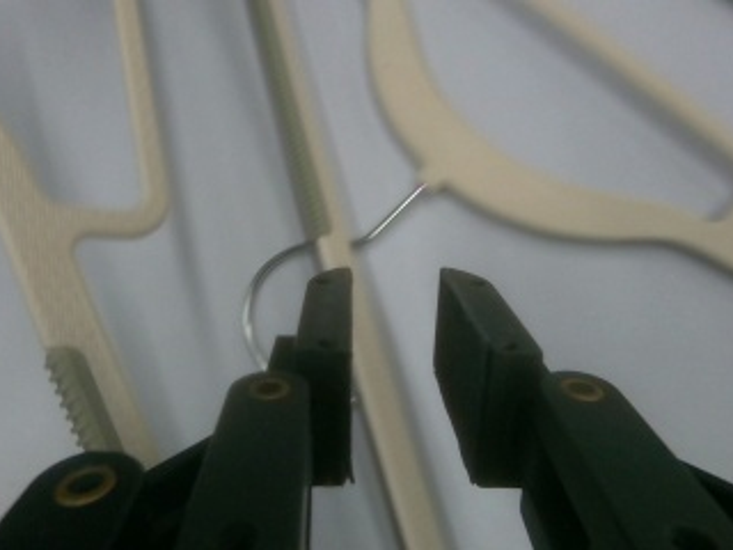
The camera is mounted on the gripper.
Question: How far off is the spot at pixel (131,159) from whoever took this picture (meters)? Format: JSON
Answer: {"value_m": 0.177}

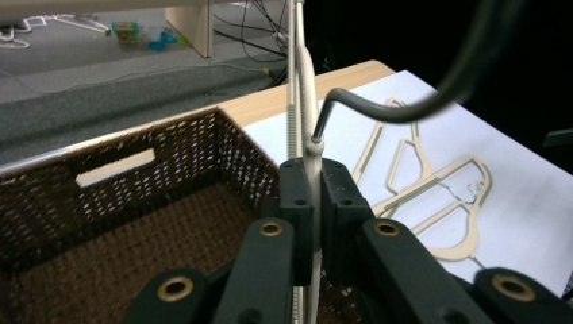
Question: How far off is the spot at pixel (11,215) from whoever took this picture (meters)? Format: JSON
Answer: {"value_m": 0.270}

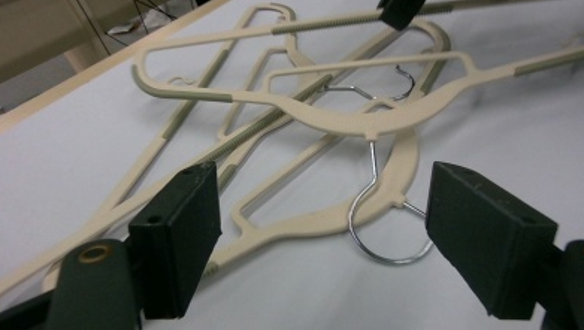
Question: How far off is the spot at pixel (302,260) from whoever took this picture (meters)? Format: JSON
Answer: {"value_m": 0.180}

